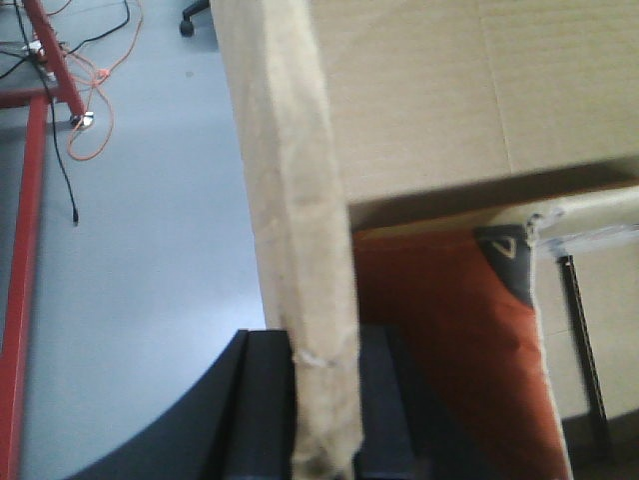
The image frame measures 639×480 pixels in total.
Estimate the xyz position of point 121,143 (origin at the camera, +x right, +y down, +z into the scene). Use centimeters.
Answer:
(-46.7, -18.7, 124.4)

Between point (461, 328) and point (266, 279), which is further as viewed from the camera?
point (461, 328)

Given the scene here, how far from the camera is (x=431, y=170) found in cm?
27.3

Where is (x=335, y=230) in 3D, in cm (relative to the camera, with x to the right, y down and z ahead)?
(0.5, 0.2, 8.9)

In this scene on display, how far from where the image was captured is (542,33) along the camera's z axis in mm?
293

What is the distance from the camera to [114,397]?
1.101 meters

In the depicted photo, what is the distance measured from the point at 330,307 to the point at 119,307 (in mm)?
1160

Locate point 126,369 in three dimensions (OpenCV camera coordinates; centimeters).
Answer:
(-40.4, 33.8, 110.9)

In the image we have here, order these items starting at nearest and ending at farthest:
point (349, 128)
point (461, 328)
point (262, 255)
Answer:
point (262, 255) → point (461, 328) → point (349, 128)

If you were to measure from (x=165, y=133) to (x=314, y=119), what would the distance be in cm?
126.4

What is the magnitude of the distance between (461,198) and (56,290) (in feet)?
3.643

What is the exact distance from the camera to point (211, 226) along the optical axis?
123.0cm

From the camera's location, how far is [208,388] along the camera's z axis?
0.281 ft

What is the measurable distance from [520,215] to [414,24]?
16.3cm

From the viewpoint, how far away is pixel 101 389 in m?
1.104

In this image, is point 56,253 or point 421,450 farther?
point 56,253

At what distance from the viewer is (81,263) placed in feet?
3.819

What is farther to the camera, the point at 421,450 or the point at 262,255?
the point at 262,255

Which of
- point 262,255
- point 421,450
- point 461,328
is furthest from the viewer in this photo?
point 461,328

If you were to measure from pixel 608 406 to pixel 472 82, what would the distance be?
0.658ft

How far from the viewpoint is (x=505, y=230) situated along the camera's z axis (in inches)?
6.37

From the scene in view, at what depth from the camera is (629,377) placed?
0.923 ft

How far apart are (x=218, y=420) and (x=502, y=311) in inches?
4.50
